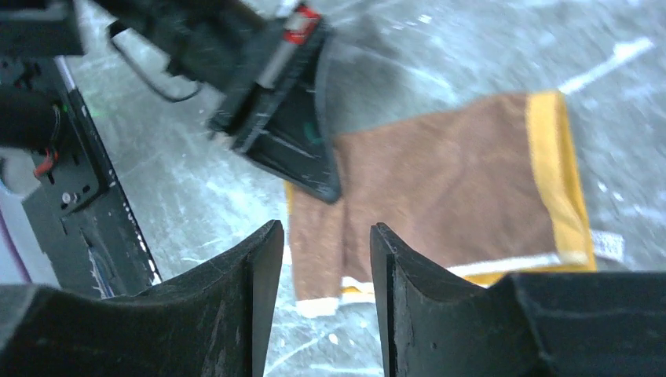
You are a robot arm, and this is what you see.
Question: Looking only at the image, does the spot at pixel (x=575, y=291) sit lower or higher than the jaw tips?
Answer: Lower

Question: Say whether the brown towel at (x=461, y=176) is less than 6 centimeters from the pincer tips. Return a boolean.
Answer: False

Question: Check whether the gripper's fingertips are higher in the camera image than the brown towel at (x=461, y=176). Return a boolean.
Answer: False

